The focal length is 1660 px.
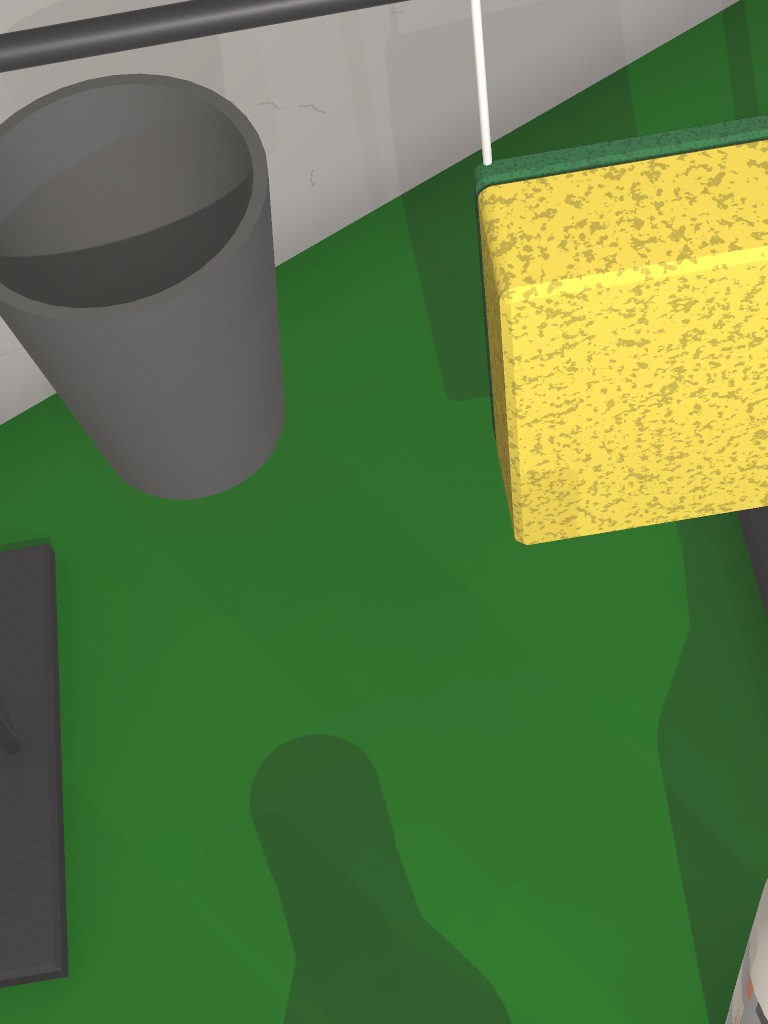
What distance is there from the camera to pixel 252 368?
36.2 cm

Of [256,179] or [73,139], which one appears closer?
[256,179]

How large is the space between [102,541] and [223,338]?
295 millimetres

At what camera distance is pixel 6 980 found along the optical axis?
0.533 metres

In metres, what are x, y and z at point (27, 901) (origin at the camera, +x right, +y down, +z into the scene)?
(-0.117, 0.128, 0.543)

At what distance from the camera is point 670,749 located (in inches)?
21.98

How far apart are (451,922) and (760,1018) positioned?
0.149 m

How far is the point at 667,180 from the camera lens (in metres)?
0.348

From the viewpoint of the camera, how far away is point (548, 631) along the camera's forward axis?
586 millimetres

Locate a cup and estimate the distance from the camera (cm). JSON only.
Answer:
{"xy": [131, 232], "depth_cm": 38.4}

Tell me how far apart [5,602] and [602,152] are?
1.074 feet

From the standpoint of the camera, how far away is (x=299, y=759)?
0.571 metres

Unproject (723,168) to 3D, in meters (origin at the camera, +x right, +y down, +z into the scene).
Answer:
(0.071, -0.072, 0.348)

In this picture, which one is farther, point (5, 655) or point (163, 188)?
point (5, 655)

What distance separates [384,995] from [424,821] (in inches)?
2.32

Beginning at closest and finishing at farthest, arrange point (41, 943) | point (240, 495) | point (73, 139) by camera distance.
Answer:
point (73, 139)
point (41, 943)
point (240, 495)

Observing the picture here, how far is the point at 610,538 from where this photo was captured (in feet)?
1.975

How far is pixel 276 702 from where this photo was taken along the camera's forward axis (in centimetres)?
58.3
